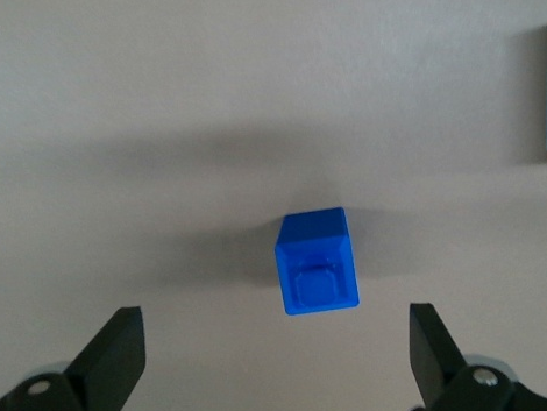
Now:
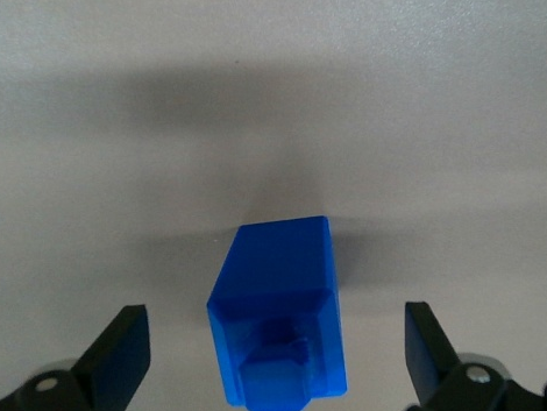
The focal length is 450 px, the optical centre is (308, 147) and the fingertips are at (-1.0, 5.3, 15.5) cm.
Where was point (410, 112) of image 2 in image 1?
[395, 137]
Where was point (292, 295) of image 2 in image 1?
[326, 240]
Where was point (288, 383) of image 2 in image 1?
[325, 288]
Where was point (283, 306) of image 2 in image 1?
[321, 245]
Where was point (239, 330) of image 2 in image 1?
[294, 260]
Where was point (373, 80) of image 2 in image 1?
[370, 117]
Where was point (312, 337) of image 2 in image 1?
[337, 264]
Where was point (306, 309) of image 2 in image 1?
[333, 247]
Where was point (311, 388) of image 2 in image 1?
[337, 297]
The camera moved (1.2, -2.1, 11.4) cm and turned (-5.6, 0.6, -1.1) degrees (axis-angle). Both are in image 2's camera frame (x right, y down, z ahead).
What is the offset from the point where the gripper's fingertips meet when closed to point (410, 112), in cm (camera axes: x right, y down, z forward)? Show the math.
Same point in image 1: (395, 137)
Lens distortion: small
Without the rotation = (395, 137) rotated by (5.6, -0.6, 1.1) degrees = (391, 94)
Disparity in x = 391 - 410 = -19 px
Pixels from centre = 391 - 308 = 83 px
Depth = (focal length * move right - pixels from centre * move ahead) / disparity = (450 * 1.2 - 83 * 11.4) / (-19) = (540 - 946.2) / (-19) = -406.2 / (-19) = 21.4 cm
Right of the camera = (x - centre x) * depth / focal length = (410 - 308) * 21.4 / 450 = 4.9 cm
Down from the camera = (y - centre y) * depth / focal length = (112 - 147) * 21.4 / 450 = -1.7 cm
From the fingertips = (right, down, depth) - fingertips = (4.9, -1.7, 21.4) - (-1.0, 5.3, 15.5) = (5.9, -7.0, 5.9) cm
Between the fingers? no
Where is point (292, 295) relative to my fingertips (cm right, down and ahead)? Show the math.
Same point in image 1: (326, 240)
Lens distortion: small
Without the rotation = (326, 240) rotated by (5.6, -0.6, 1.1) degrees = (320, 195)
Disparity in y = 195 - 295 = -100 px
Pixels from centre = 195 - 147 = 48 px
Depth = (focal length * move down - pixels from centre * move ahead) / disparity = (450 * (-2.1) - 48 * 11.4) / (-100) = (-945 - 547.2) / (-100) = -1492.2 / (-100) = 14.9 cm
Right of the camera = (x - centre x) * depth / focal length = (292 - 308) * 14.9 / 450 = -0.5 cm
Down from the camera = (y - centre y) * depth / focal length = (295 - 147) * 14.9 / 450 = 4.9 cm
From the fingertips = (right, down, depth) - fingertips = (-0.5, 4.9, 14.9) - (-1.0, 5.3, 15.5) = (0.5, -0.4, -0.6) cm
Between the fingers? yes
